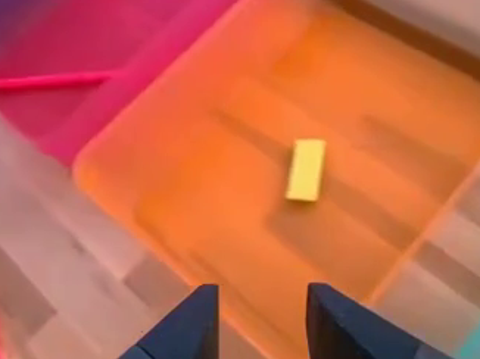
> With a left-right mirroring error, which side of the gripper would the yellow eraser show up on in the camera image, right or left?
left
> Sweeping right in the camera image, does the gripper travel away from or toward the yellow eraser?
toward
